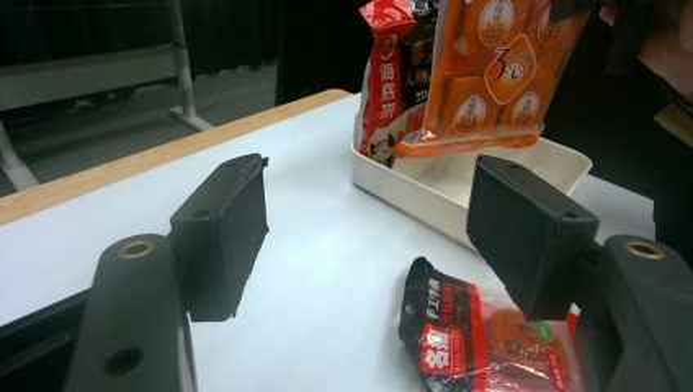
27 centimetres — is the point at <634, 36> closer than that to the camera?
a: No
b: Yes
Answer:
a: No
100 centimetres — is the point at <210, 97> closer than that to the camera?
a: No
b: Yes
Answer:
a: No
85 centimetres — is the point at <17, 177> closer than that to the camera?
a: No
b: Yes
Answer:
a: No
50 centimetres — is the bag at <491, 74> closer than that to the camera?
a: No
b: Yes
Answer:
b: Yes
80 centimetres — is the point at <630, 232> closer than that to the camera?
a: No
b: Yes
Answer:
b: Yes
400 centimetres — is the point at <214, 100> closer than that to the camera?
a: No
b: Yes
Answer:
b: Yes
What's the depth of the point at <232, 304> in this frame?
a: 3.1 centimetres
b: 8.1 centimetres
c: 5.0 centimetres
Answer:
b: 8.1 centimetres
